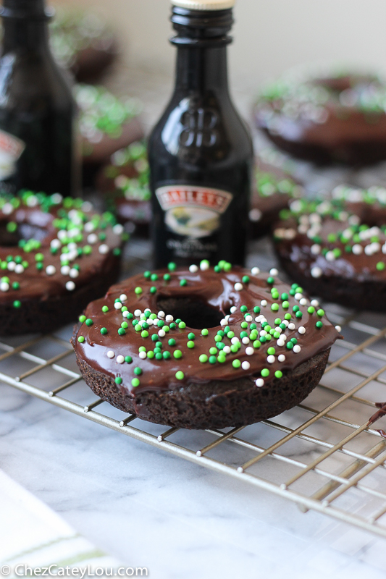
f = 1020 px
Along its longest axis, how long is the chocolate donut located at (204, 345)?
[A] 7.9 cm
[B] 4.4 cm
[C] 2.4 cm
[A] 7.9 cm

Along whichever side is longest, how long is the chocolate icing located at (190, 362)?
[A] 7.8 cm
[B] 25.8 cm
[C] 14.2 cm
[A] 7.8 cm

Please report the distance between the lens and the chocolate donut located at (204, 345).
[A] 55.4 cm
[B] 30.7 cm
[B] 30.7 cm

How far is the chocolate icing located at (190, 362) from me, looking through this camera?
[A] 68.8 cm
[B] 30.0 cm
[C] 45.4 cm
[B] 30.0 cm

